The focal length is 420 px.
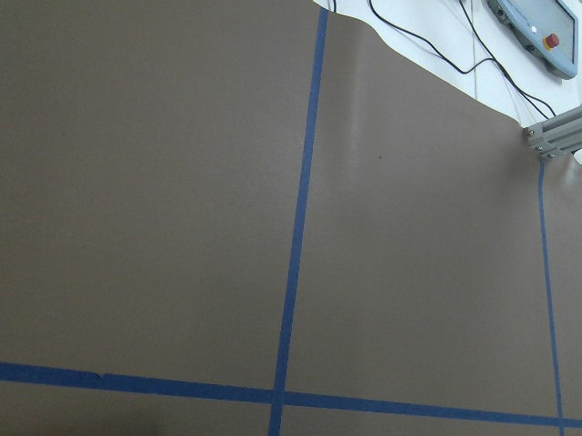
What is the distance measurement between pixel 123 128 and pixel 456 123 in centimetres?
40.9

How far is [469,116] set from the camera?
0.56 m

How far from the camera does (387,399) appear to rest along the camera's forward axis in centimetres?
38.7

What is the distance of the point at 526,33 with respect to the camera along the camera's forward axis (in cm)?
90.1

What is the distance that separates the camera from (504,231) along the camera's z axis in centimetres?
54.3

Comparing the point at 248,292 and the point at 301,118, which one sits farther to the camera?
the point at 301,118

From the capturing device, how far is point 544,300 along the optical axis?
0.56 meters

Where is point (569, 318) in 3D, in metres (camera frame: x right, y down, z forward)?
(0.382, 0.136, 0.577)

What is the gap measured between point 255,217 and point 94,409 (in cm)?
18.0

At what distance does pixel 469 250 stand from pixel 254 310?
0.952ft

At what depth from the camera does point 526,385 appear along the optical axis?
0.49 m

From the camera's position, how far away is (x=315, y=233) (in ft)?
1.27

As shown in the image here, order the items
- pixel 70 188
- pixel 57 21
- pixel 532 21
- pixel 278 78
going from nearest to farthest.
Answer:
pixel 70 188
pixel 57 21
pixel 278 78
pixel 532 21

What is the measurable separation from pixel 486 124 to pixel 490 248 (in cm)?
17.7

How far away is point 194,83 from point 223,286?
0.17 m

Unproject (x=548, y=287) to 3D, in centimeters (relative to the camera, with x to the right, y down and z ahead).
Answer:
(34.8, 9.1, 56.8)

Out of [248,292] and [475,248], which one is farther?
[475,248]

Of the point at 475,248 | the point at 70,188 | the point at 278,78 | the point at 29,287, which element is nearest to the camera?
the point at 29,287

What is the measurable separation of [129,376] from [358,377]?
196 millimetres

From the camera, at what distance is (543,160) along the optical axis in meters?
0.64

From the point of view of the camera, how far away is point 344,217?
410mm

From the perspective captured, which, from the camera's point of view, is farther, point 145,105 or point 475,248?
point 475,248

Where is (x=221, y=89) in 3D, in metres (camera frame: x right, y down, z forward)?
(-0.061, -0.115, 0.371)
